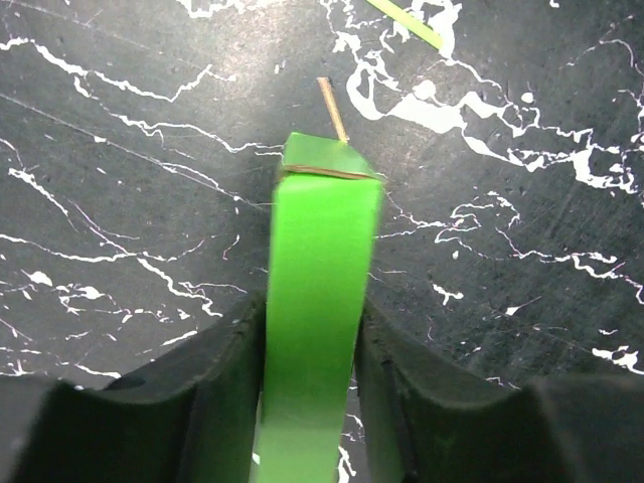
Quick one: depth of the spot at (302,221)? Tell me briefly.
Roughly 10.3 cm from the viewpoint.
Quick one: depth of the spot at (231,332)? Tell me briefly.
Roughly 10.0 cm from the viewpoint.
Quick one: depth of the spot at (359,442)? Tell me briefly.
Roughly 9.1 cm from the viewpoint.
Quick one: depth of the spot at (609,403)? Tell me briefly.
Roughly 3.2 cm from the viewpoint.
